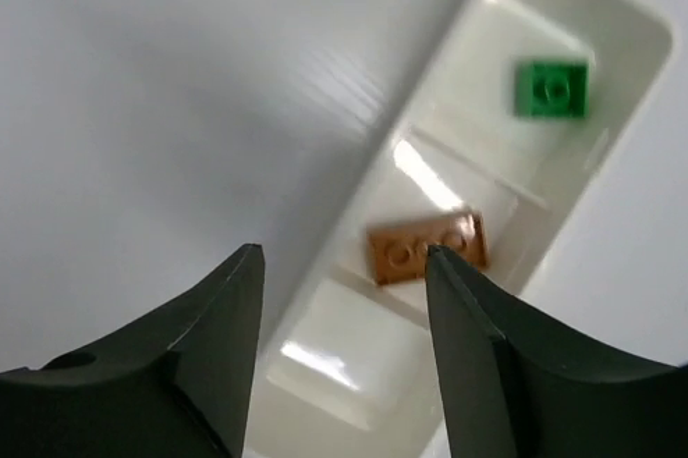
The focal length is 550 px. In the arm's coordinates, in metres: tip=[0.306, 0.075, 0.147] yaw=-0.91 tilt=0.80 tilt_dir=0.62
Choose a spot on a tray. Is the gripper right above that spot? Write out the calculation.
Tray: at (628, 22)
Going straight down, the gripper lands at: (334, 201)
Offset right in the picture ≈ 0.142 m
Offset up in the picture ≈ 0.090 m
Picture right, in the arm's axes = (cos(yaw), sin(yaw)) = (cos(-0.91), sin(-0.91)) = (0.614, -0.790)
Picture up, in the arm's axes = (-sin(yaw), cos(yaw)) = (0.790, 0.614)
Move = offset right · picture right + offset up · picture up = 0.142 · (0.614, -0.790) + 0.090 · (0.790, 0.614) = (0.158, -0.057) m
New position = tip + move = (0.306, 0.075) + (0.158, -0.057) = (0.464, 0.018) m
Length of the move = √(0.158² + (-0.057)²) = 0.168 m
Lined up (within 0.02 m)? 0.168 ≥ 0.02, so no
